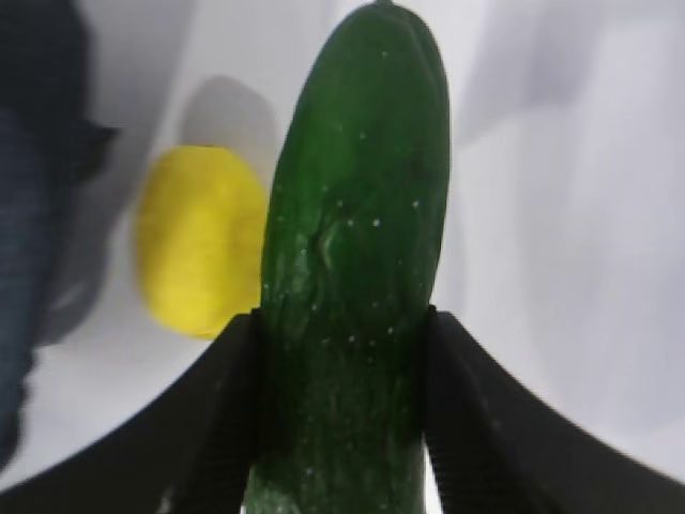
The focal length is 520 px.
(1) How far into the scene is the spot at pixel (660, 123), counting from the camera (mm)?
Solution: It's 167 mm away.
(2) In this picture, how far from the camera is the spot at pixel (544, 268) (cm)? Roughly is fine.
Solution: Somewhere near 18 cm.
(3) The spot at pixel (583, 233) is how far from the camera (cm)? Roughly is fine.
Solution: The spot at pixel (583, 233) sits about 18 cm away.
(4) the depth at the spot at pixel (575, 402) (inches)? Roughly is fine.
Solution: That's 7 in.
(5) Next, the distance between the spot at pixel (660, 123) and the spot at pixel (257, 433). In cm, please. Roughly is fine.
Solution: Best guess: 15 cm.
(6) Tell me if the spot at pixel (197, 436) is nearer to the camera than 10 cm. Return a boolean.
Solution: True
